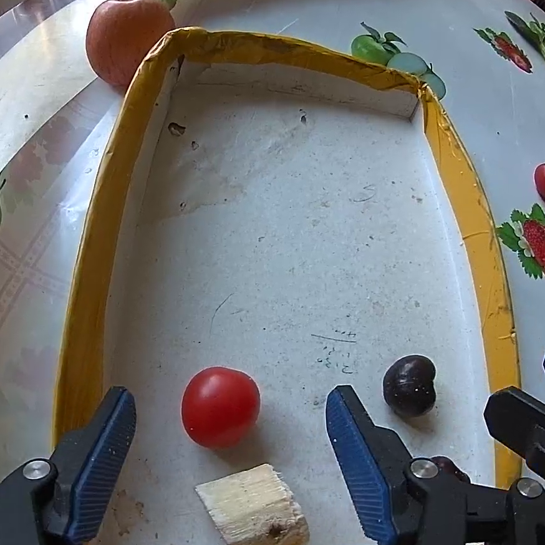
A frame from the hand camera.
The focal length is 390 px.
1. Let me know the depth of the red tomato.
137 millimetres from the camera.
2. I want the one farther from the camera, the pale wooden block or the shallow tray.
That would be the shallow tray.
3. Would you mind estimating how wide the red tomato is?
Looks like 30 millimetres.
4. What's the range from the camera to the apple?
The camera is 212 millimetres from the apple.
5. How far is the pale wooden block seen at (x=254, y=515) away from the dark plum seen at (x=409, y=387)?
86 millimetres or so.
